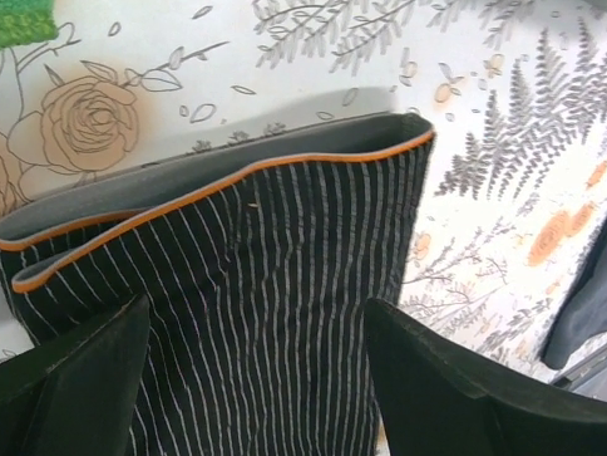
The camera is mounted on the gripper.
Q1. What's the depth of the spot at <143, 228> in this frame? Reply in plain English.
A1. Its depth is about 131 mm.

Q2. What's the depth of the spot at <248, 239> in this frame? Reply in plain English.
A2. Its depth is about 157 mm.

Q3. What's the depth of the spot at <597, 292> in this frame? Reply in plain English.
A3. Its depth is about 451 mm.

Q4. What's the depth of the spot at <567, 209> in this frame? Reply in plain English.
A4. Its depth is about 362 mm.

